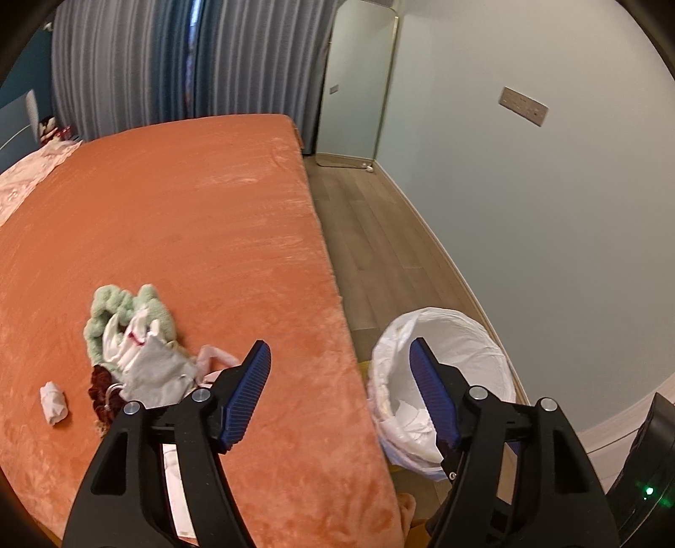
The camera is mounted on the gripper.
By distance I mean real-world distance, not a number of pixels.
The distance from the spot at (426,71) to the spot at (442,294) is 52.6 inches.
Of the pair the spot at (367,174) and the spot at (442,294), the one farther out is the spot at (367,174).
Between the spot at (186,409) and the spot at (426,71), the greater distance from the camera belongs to the spot at (426,71).
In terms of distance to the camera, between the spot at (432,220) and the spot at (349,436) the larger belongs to the spot at (432,220).
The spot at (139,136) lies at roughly 34.4 inches from the camera.
